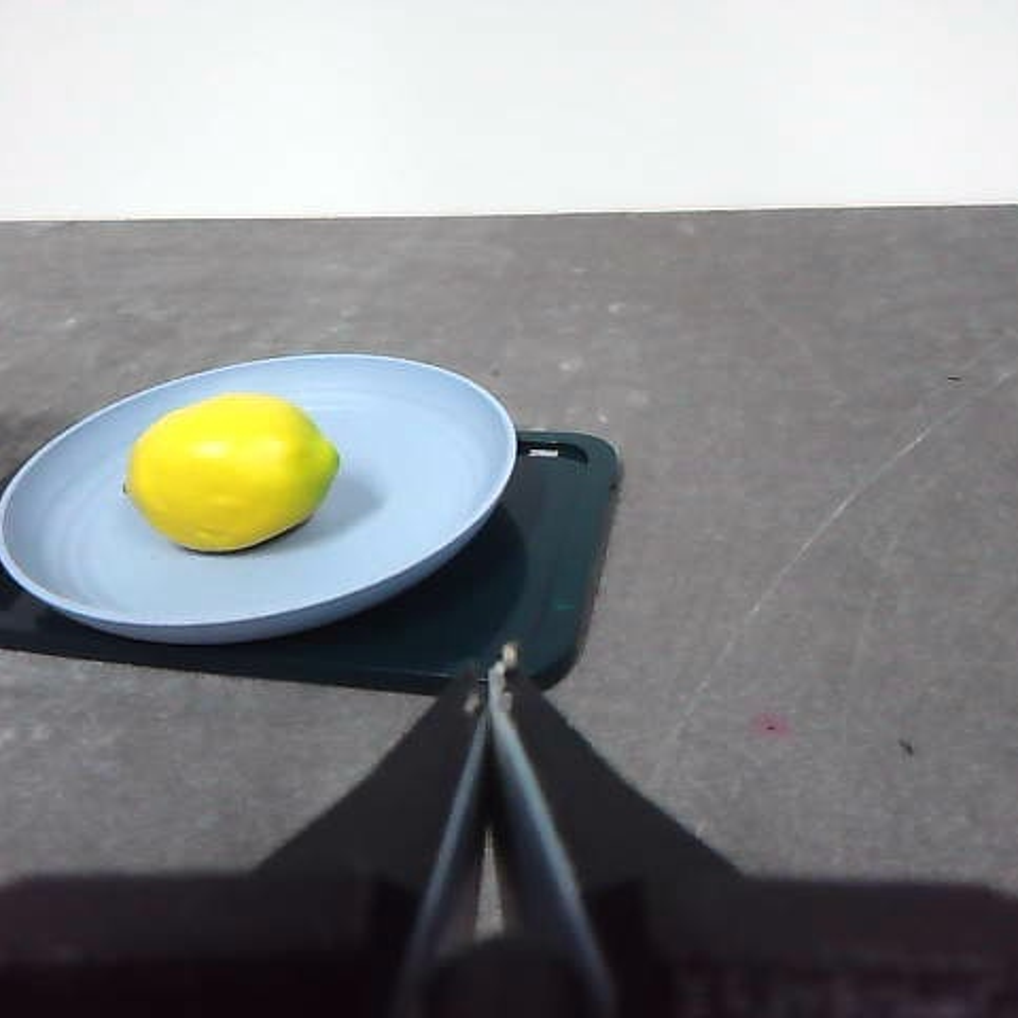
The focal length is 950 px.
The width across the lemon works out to 2.8 inches.
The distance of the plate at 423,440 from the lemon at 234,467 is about 3.9 inches.
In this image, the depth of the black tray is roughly 13.5 inches.
